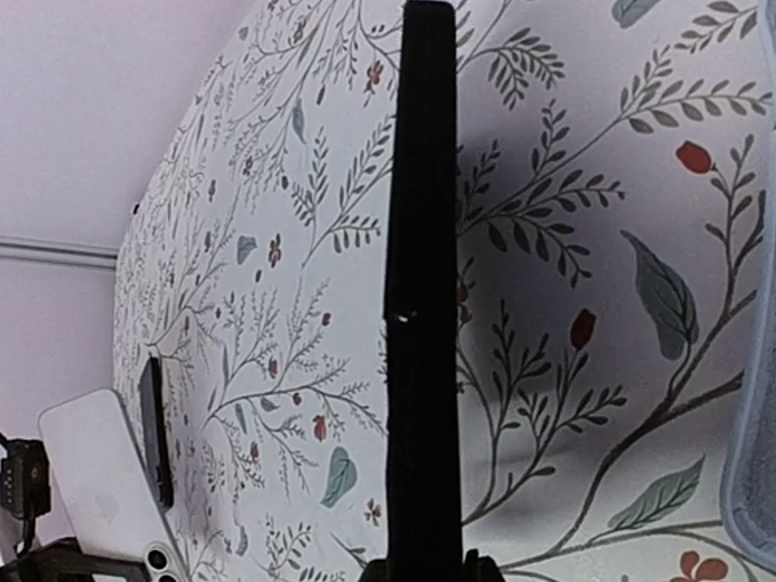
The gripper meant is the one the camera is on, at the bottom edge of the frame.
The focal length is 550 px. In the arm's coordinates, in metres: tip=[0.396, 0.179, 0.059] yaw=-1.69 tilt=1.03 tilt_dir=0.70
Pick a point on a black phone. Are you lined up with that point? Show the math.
Black phone: pixel (152, 406)
Spot straight below the gripper: (587, 530)
Offset right in the picture ≈ -0.446 m
Offset up in the picture ≈ 0.030 m
Picture right, in the arm's axes = (cos(yaw), sin(yaw)) = (cos(-1.69), sin(-1.69)) = (-0.119, -0.993)
Picture up, in the arm's axes = (-sin(yaw), cos(yaw)) = (0.993, -0.119)
Move = offset right × picture right + offset up × picture up = -0.446 × (-0.119, -0.993) + 0.030 × (0.993, -0.119) = (0.083, 0.439) m
Goal = tip + move = (0.396, 0.179) + (0.083, 0.439) = (0.479, 0.618) m
Distance to move = √(0.083² + 0.439²) = 0.447 m
Lined up (within 0.02 m)? 0.447 ≥ 0.02, so no
